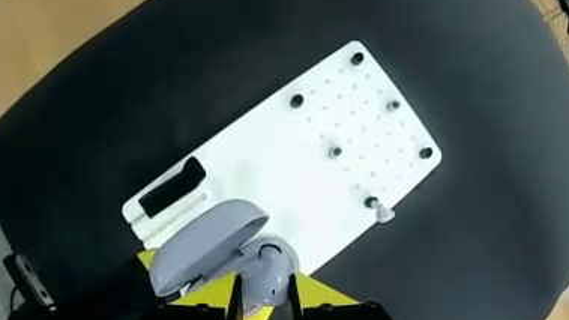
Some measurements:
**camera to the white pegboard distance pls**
30.3 cm.

